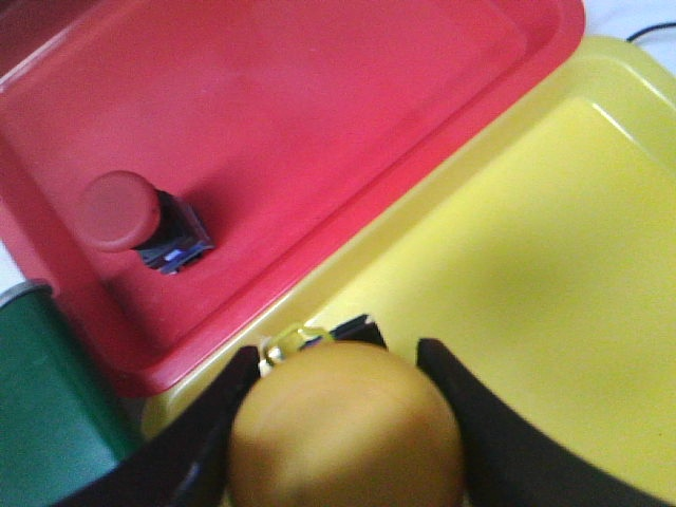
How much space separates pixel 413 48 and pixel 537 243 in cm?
13.7

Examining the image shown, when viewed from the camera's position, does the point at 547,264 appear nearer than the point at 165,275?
Yes

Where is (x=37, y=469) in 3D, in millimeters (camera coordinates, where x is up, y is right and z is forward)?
(-98, -132, 225)

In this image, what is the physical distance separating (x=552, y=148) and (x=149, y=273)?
9.53 inches

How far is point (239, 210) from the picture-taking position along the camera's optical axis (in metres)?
0.308

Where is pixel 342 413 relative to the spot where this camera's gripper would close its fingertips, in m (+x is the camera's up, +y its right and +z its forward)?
(0.005, -0.001, -0.036)

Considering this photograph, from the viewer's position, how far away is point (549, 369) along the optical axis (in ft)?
0.878

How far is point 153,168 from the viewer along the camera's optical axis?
0.321 m

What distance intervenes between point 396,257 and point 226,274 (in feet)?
0.326

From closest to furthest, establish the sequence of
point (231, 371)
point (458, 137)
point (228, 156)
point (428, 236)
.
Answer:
1. point (231, 371)
2. point (458, 137)
3. point (428, 236)
4. point (228, 156)

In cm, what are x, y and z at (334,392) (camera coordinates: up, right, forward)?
(-2.4, -0.1, 8.4)

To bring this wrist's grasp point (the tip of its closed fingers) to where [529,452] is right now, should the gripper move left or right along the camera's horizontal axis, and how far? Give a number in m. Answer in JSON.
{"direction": "right", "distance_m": 0.025}

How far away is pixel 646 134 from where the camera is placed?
0.279 metres

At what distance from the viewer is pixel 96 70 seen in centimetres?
34.2

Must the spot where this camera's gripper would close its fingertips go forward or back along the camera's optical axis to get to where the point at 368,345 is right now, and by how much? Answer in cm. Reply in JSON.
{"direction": "back", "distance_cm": 2.4}

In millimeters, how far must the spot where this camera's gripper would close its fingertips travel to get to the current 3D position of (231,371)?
29

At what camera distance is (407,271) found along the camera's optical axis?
0.286 m

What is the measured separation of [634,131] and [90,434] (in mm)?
309

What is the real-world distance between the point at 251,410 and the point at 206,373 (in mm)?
190

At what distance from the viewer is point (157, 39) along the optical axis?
1.118 feet

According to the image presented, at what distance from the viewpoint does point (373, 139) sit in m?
0.306

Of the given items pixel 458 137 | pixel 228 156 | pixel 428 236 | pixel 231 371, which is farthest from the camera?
pixel 228 156

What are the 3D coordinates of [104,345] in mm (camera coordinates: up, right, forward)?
(-52, -121, 264)

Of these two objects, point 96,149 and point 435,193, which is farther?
point 96,149

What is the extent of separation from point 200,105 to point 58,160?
0.319 feet

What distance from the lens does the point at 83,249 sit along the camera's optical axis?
0.315m

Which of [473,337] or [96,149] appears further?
[96,149]
